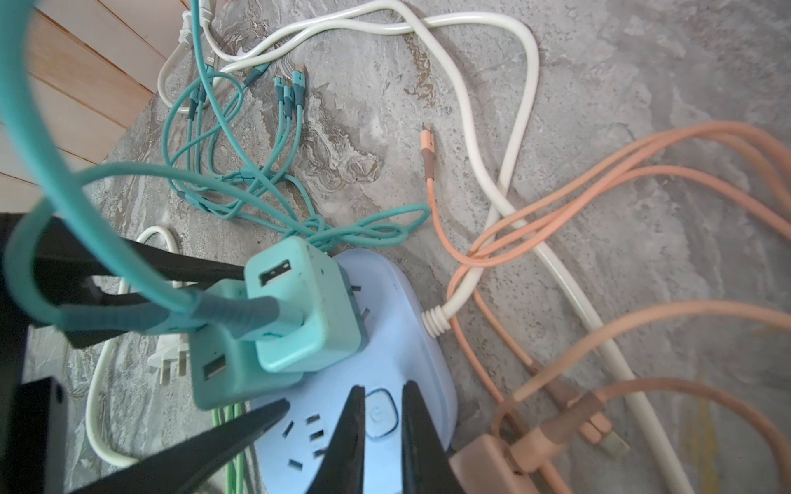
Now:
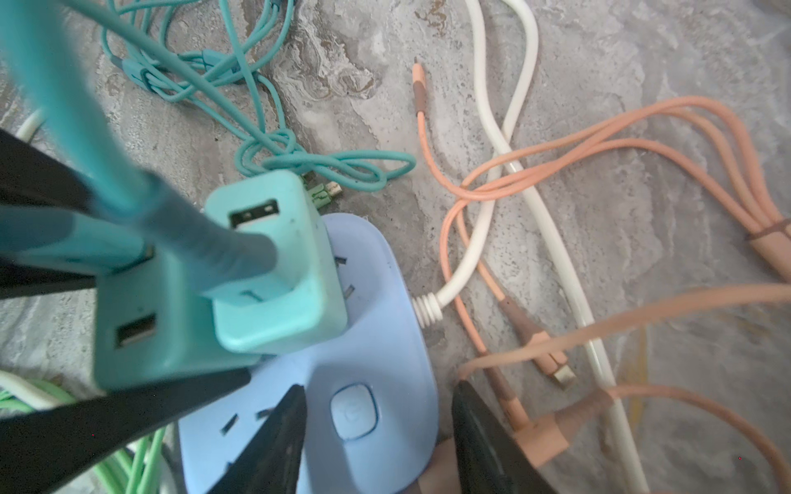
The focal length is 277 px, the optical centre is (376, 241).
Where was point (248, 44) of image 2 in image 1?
[273, 153]
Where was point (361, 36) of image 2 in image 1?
[360, 123]
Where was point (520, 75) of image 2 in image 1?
[512, 128]
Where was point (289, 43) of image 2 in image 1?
[303, 145]
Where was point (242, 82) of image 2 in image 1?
[270, 189]
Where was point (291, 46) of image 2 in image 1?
[306, 147]
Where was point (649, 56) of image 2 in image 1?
[652, 73]
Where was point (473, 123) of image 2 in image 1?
[474, 185]
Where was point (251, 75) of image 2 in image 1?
[277, 183]
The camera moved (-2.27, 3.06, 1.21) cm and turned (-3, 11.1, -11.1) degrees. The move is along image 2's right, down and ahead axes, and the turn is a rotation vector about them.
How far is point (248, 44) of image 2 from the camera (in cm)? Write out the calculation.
In image 1: (273, 153)
Lens distortion: small, but non-square pixels can throw off triangulation
Depth by eye: about 17.5 cm
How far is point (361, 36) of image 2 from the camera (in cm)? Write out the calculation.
In image 1: (360, 123)
Lens distortion: small, but non-square pixels can throw off triangulation
Depth by eye: about 18.0 cm
